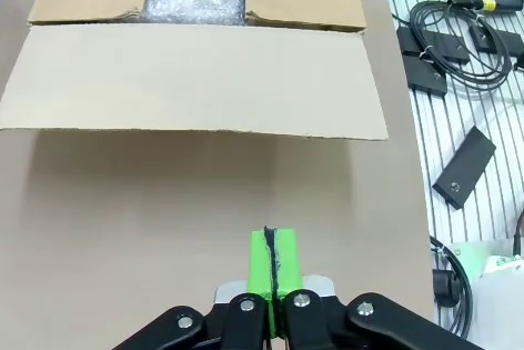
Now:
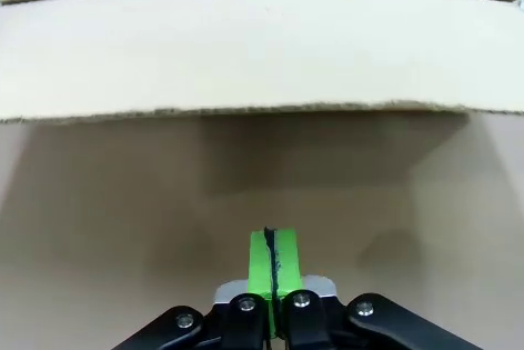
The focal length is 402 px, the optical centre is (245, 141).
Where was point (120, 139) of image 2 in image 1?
hidden
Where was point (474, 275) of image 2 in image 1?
[303, 198]
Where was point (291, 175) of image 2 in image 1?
hidden
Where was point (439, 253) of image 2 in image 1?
[283, 182]
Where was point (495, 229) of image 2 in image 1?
[325, 172]
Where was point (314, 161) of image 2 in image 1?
hidden
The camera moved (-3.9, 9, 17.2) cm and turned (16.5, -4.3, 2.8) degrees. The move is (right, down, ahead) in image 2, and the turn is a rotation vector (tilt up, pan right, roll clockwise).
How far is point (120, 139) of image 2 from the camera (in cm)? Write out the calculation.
In image 1: hidden, so can't triangulate
Depth ≈ 27.9 cm
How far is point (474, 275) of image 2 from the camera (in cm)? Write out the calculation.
In image 1: (303, 198)
Lens distortion: too large to triangulate
Depth ≈ 20.1 cm
